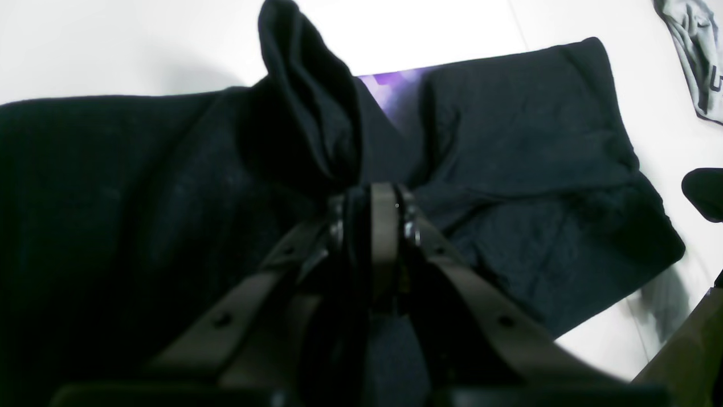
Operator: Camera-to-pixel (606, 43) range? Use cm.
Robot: It's roughly 28.7 cm from the lens.
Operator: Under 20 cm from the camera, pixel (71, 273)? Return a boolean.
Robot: true
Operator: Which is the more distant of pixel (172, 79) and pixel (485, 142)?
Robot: The farther one is pixel (485, 142).
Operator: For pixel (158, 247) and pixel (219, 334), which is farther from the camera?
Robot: Looks like pixel (158, 247).
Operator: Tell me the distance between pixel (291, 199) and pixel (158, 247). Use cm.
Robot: Roughly 5.4 cm.
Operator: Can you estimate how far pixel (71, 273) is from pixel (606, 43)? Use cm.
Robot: About 42.2 cm, straight-line.
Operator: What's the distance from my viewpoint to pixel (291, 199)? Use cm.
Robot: Roughly 14.0 cm.
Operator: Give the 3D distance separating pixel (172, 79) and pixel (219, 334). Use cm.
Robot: 14.0 cm
